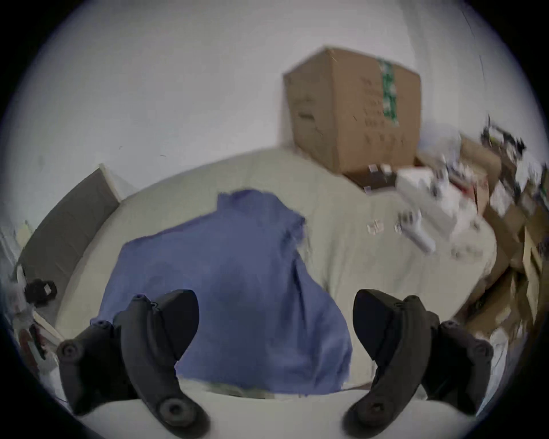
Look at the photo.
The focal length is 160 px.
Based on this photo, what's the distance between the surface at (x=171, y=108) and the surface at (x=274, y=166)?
~809 millimetres
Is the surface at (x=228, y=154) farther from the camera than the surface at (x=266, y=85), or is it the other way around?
the surface at (x=228, y=154)
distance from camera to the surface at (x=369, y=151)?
~567 millimetres
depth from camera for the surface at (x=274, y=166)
~863 millimetres
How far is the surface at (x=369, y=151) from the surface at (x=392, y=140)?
~148 millimetres
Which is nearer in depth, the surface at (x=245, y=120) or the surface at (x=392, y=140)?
the surface at (x=392, y=140)
